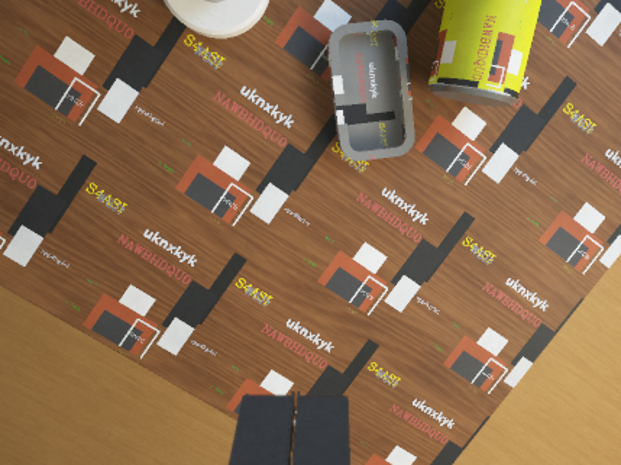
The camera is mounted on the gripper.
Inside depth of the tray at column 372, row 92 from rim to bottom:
1.3 cm
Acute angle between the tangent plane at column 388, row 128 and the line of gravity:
90 degrees
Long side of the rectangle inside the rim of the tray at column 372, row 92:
9.9 cm
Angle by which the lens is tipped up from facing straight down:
13 degrees
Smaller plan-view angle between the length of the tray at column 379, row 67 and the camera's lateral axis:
83 degrees
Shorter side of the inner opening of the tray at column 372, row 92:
5.0 cm
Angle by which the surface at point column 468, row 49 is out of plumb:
55 degrees
